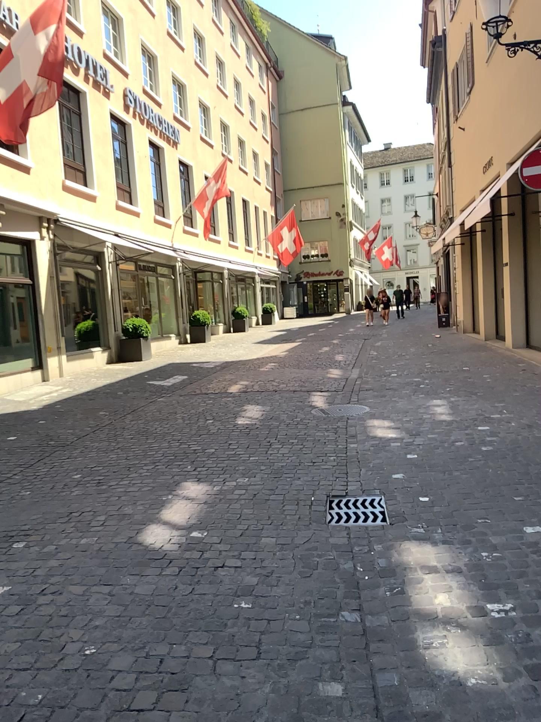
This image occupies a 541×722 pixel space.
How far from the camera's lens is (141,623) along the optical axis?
2.54 m

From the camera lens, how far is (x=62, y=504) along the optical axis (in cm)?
417

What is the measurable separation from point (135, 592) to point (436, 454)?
9.39 feet

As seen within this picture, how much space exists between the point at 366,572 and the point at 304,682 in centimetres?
90

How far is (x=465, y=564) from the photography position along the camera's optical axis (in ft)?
9.66

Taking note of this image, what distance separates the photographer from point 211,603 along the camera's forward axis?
2680mm

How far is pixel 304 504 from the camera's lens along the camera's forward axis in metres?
3.97

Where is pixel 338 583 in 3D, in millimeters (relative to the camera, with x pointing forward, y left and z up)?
(2836, -314, -1059)

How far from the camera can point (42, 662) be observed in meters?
2.28

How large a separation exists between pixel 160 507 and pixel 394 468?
181 centimetres

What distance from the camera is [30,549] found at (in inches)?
135

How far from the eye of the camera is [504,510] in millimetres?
3602

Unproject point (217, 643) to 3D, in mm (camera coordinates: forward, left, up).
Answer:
(2365, 215, -1116)

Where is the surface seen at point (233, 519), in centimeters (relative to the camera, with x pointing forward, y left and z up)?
(375, 24, -100)

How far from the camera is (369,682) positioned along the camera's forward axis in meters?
2.09
